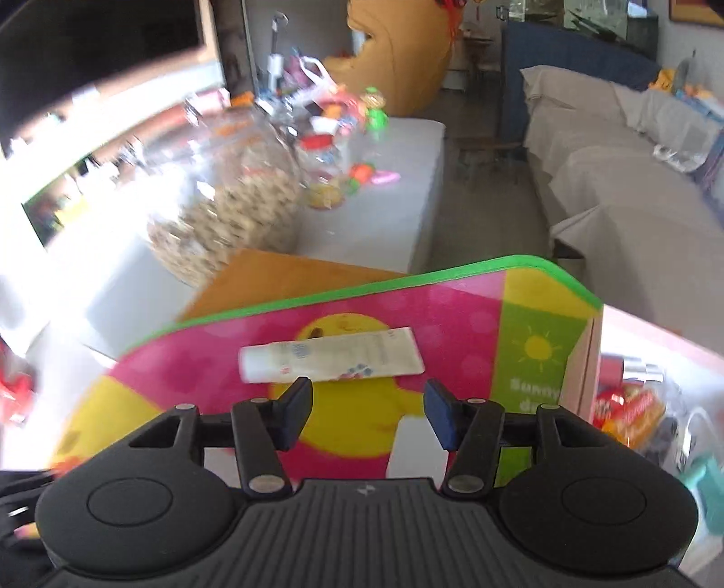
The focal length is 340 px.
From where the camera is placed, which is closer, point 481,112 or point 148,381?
point 148,381

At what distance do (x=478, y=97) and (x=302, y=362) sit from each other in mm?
3749

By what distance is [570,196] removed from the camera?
82.9 cm

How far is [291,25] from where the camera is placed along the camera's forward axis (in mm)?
2478

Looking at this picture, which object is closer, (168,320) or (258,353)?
(258,353)

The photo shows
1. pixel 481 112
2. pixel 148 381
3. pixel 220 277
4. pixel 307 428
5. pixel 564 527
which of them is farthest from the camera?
pixel 481 112

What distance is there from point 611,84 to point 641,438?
1924 mm

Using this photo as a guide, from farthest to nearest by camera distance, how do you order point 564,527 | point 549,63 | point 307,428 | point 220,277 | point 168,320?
point 549,63, point 168,320, point 220,277, point 307,428, point 564,527

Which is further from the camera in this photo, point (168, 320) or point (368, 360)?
point (168, 320)

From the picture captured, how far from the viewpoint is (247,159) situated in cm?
43.2

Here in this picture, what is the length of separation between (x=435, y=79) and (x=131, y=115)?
1.88 meters

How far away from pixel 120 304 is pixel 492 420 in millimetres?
671

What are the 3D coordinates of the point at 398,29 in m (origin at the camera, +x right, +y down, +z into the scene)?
(0.157, -1.356, 1.240)

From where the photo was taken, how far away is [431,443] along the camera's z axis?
0.19 meters

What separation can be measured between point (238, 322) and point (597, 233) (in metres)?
0.78

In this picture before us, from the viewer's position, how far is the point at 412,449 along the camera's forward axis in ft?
0.61

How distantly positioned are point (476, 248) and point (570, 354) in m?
1.03

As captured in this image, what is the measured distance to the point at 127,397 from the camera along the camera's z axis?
23.3cm

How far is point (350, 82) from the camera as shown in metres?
1.53

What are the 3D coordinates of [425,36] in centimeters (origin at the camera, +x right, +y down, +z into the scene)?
(29.4, -135.1, 127.4)

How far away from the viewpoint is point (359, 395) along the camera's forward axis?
0.23 metres

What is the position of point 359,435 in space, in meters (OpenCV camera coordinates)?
(-0.005, 0.087, 0.215)

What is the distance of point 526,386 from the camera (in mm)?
231
